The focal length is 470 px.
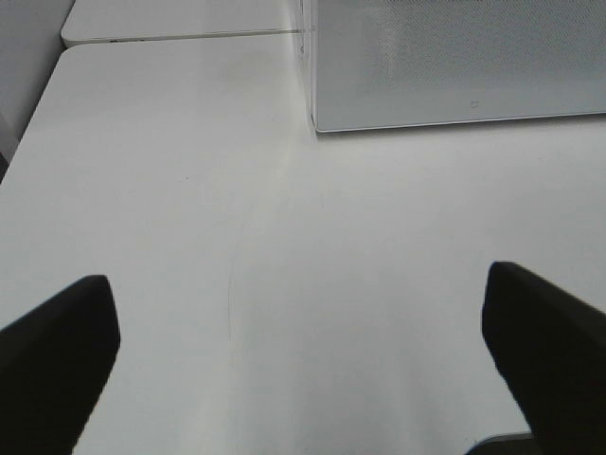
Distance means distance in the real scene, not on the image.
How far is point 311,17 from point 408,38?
0.309 feet

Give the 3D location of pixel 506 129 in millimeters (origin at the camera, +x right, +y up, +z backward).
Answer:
(232, 88, -534)

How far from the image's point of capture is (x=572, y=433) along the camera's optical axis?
0.291 ft

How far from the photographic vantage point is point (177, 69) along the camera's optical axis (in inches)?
25.43

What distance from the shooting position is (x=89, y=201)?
1.604 ft

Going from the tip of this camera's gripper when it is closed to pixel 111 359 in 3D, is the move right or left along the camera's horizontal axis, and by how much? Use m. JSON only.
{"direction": "left", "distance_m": 0.048}

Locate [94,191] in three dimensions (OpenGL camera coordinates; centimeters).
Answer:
(-21.9, 1.6, -49.8)

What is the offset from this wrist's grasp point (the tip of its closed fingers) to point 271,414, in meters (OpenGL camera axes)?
(-0.022, -0.119, -0.221)

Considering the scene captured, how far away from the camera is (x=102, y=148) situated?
54.4cm

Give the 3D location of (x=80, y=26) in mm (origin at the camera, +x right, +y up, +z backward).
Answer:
(-344, 281, -734)

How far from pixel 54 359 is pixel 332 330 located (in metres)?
0.31

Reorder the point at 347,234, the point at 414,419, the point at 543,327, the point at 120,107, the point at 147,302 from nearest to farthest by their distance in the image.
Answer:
the point at 543,327, the point at 414,419, the point at 147,302, the point at 347,234, the point at 120,107

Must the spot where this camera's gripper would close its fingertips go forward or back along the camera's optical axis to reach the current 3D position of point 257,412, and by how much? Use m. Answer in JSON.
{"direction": "forward", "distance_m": 0.221}

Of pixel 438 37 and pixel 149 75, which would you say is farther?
pixel 149 75

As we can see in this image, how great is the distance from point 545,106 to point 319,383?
1.281 ft

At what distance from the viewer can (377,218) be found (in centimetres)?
45.8

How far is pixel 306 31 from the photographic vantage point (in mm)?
475

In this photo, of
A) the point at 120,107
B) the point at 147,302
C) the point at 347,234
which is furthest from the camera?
the point at 120,107

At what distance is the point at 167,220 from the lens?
0.47m

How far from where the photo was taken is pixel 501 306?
11.4 centimetres

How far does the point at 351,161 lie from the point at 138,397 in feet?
1.00

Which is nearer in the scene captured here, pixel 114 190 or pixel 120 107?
pixel 114 190

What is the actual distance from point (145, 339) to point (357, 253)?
7.74 inches

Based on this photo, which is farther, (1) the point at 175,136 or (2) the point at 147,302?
(1) the point at 175,136

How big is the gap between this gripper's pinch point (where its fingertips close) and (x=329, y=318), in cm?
27.7

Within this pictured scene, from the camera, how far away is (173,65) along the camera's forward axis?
653mm

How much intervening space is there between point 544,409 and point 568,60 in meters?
0.48
